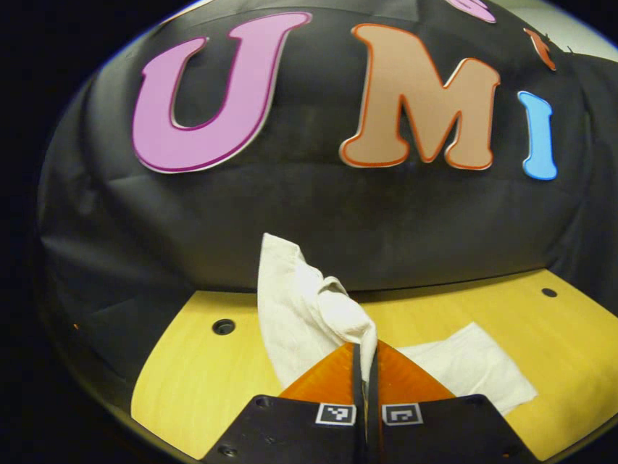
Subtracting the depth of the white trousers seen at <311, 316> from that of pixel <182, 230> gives twenty-six centimetres.
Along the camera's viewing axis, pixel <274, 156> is thirty-three centimetres out.
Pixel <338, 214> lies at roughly thirty-eight centimetres from the camera.
